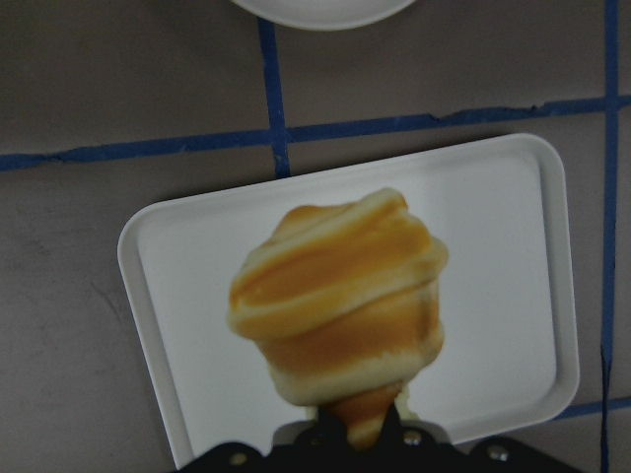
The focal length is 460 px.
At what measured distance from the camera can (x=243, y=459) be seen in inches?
4.12

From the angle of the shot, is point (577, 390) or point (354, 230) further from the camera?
point (577, 390)

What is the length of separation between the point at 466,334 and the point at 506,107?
0.165 metres

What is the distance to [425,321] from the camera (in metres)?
0.119

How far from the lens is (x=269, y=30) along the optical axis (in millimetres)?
291

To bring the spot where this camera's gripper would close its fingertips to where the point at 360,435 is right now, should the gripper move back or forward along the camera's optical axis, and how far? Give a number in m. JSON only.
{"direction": "back", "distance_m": 0.037}

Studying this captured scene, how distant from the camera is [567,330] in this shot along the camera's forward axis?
34.8 centimetres

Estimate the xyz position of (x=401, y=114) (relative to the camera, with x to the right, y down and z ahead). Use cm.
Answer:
(5.7, -8.2, 31.0)

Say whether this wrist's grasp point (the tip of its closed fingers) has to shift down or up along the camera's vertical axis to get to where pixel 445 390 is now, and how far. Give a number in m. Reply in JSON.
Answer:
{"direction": "down", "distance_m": 0.059}

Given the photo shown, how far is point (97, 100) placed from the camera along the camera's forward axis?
0.941 ft

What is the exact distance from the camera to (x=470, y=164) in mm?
319

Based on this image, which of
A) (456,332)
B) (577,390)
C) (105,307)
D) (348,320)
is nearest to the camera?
(348,320)

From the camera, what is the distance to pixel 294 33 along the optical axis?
29.3cm

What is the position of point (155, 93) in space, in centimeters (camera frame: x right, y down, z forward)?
(-10.3, -9.1, 29.0)

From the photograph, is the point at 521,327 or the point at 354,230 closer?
the point at 354,230

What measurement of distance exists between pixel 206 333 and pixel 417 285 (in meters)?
0.232

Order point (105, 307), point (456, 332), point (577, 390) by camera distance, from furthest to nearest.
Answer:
1. point (577, 390)
2. point (456, 332)
3. point (105, 307)

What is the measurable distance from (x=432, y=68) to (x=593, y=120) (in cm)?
12.5

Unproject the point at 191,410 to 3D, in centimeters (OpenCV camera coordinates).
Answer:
(-9.0, 12.4, 32.6)

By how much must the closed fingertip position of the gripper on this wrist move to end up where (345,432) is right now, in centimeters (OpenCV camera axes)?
(-0.4, -0.6, -3.9)

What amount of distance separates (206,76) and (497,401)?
12.49 inches

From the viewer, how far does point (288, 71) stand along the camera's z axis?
297 mm

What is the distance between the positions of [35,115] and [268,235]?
0.163m

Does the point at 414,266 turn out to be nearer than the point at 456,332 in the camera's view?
Yes

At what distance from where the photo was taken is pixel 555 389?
1.172 feet

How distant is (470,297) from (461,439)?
0.112 m

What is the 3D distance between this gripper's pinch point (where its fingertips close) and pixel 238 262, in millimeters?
170
